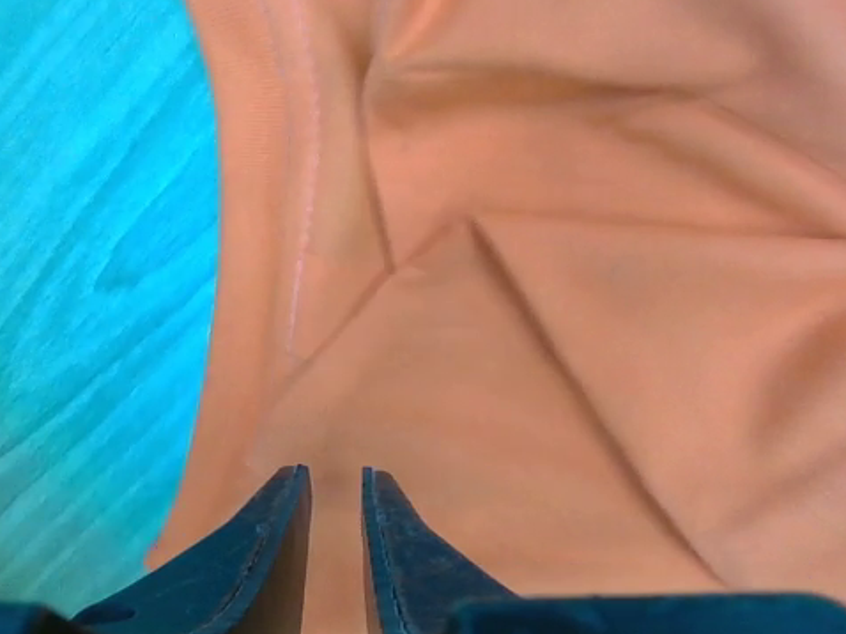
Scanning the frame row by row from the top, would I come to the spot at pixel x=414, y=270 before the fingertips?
Yes
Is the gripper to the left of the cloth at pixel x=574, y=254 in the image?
Yes
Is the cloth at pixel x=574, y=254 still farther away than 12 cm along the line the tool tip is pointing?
No
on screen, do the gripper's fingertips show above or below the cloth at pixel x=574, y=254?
Below
